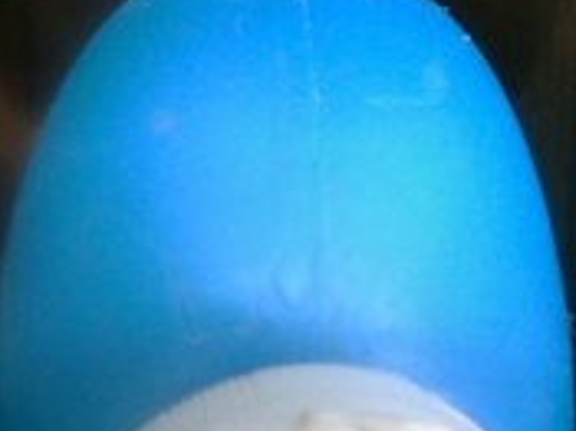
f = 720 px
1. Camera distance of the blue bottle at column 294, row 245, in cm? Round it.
7
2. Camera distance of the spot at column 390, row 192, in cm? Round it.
7
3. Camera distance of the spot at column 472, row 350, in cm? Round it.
7
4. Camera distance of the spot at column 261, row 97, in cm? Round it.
7
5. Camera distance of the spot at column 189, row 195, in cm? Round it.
7
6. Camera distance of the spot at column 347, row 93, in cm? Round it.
7
